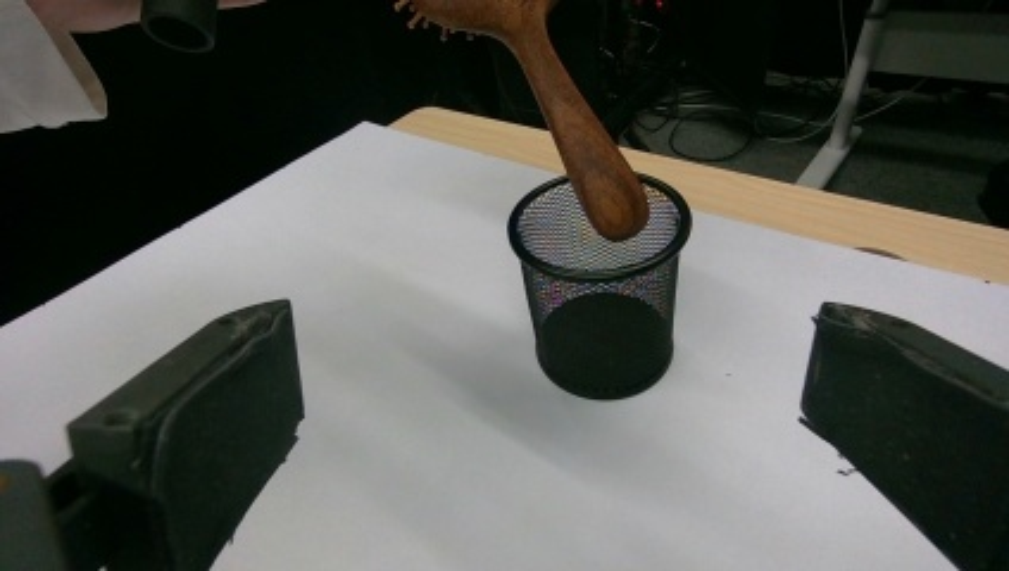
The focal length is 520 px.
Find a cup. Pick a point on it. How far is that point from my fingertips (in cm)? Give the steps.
Where the fingertips would meet: at (544, 315), depth ~ 11.2 cm
Cup: at (600, 281), depth ~ 22.8 cm
Ahead = object depth - fingertip depth = 22.8 - 11.2 = 11.6 cm
Right of the fingertips ~ 3.4 cm
Down from the fingertips ~ -0.8 cm
Distance = sqrt(ahead**2 + right**2 + down**2) = sqrt(11.6**2 + 3.4**2 + (-0.8)**2) = 12.1 cm
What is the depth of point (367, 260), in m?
0.426
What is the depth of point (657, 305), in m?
0.255
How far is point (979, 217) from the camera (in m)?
1.227
